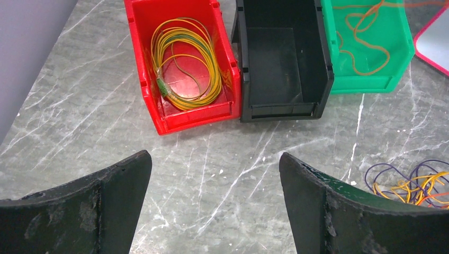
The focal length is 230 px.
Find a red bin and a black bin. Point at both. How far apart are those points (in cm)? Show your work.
Red bin: pixel (149, 12), depth ≈ 31.5 cm
Black bin: pixel (278, 31), depth ≈ 39.1 cm
Gap across the image ≈ 19.7 cm
Depth gap = 39.1 - 31.5 = 7.6 cm
Straight-line distance = √(gap across the image² + depth gap²) = √(19.7² + 7.6²) = 21.1 cm
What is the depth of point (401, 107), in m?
0.384
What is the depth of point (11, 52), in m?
0.317
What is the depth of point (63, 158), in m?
0.325
